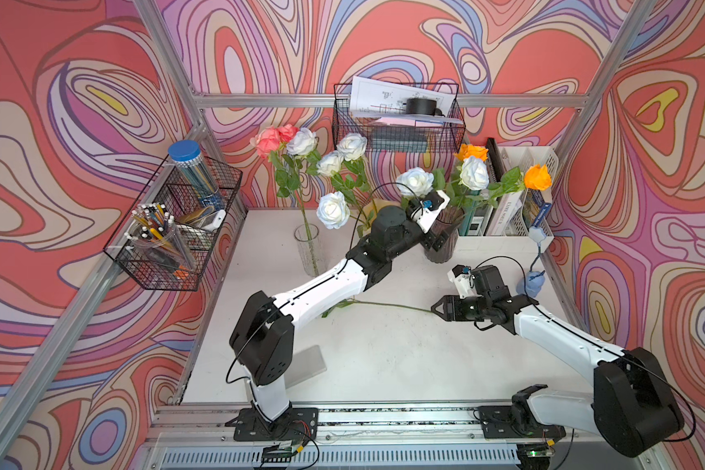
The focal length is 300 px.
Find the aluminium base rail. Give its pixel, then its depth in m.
(348, 436), 0.732 m
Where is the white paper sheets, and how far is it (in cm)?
(373, 99), 87.4 cm
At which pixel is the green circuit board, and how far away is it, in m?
(275, 452), 0.734 m
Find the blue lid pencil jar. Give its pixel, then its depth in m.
(185, 154), 0.704 m
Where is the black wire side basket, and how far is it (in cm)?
(166, 241), 62.8 cm
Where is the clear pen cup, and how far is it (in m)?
(154, 234), 0.589 m
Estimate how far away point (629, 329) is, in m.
0.792
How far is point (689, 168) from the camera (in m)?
0.635
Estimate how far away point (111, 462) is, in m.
0.640
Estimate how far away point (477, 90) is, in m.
0.915
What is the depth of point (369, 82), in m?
0.854
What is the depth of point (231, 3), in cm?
74.6
